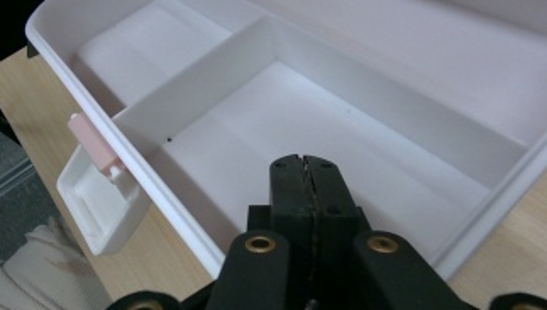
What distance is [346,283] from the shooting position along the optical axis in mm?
79

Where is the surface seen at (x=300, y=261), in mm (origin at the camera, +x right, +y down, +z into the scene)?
(6, 23, 80)

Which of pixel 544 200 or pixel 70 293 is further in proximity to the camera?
pixel 70 293

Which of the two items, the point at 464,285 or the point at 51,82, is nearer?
the point at 464,285

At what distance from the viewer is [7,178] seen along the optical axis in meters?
1.145

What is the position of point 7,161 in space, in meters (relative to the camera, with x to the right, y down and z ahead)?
(-0.862, 0.022, 1.170)

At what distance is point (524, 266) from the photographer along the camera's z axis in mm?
192

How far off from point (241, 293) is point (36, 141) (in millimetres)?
334

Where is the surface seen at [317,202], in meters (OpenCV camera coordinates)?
(0.010, 0.011, 0.083)

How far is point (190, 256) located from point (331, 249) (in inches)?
6.72

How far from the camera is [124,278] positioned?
22.9 cm

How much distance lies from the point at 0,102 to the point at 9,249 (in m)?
0.843

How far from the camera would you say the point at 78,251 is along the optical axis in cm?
32.6

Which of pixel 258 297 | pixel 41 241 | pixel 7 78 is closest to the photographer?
pixel 258 297

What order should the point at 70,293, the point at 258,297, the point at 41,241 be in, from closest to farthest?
the point at 258,297
the point at 70,293
the point at 41,241

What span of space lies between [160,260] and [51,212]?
3.267ft

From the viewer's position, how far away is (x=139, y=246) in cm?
24.0

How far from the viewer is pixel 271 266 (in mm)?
64

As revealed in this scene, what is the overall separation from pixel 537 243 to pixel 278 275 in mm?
198

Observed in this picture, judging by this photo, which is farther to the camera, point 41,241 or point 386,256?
point 41,241

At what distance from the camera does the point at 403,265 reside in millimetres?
65

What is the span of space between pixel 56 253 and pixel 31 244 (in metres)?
0.032

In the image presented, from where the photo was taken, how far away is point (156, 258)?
9.16 inches
